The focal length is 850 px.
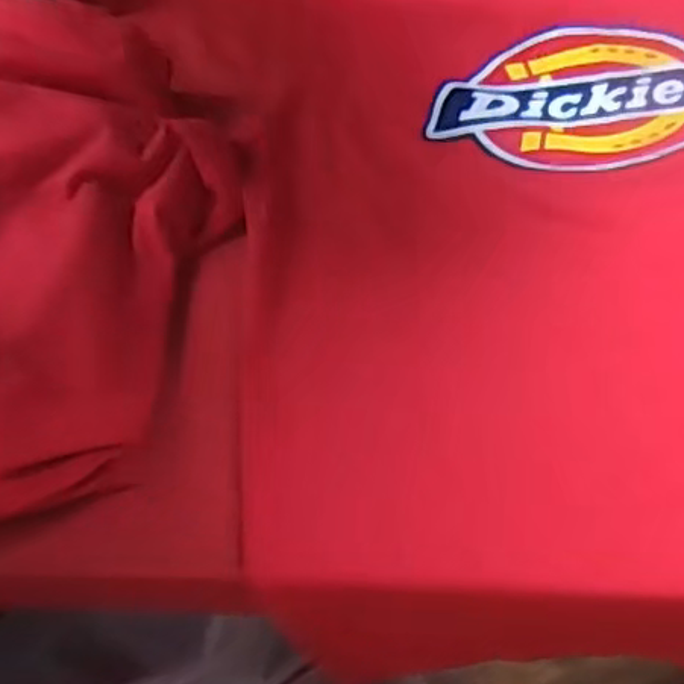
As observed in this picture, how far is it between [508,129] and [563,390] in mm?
192

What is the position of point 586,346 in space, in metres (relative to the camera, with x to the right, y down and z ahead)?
(0.158, 0.004, 0.538)

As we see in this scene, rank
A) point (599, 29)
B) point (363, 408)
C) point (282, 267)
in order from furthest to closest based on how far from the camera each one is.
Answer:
point (599, 29) > point (282, 267) > point (363, 408)

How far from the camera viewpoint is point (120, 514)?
1.702 feet

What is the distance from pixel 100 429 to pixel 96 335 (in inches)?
2.49

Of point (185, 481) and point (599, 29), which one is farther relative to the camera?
point (599, 29)

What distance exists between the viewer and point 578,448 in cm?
52.2

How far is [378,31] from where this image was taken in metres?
0.69

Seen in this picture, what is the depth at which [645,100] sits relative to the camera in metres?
0.60

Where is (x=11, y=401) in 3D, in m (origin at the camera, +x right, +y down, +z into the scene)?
(-0.178, 0.039, 0.532)

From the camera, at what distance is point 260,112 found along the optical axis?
2.148 ft

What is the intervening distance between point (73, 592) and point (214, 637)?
0.18 metres

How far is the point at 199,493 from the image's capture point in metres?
0.52

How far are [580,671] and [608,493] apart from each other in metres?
0.28

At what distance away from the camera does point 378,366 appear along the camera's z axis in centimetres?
52.6

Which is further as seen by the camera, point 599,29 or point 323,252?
point 599,29

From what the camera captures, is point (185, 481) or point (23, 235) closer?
point (185, 481)

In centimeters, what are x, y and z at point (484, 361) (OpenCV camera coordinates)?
(9.2, 1.4, 53.6)

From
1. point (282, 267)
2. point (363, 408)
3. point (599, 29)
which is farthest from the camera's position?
point (599, 29)

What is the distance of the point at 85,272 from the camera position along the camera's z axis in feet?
1.93

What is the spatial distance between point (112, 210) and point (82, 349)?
0.320 feet

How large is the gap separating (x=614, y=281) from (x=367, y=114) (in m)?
0.21

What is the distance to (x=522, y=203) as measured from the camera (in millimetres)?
574
